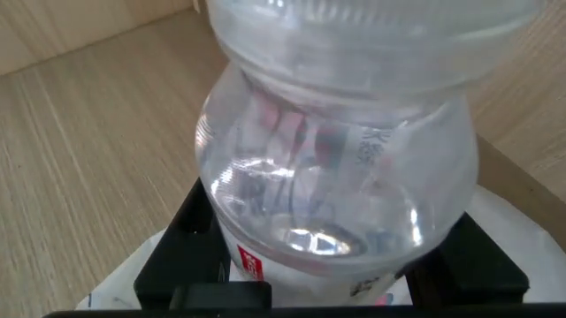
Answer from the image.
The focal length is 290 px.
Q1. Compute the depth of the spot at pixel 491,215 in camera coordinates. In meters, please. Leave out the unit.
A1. 0.259

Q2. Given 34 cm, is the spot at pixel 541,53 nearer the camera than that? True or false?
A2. true

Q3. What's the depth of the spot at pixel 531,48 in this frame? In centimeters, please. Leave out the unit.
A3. 22.2

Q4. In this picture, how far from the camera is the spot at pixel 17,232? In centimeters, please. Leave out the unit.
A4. 22.9

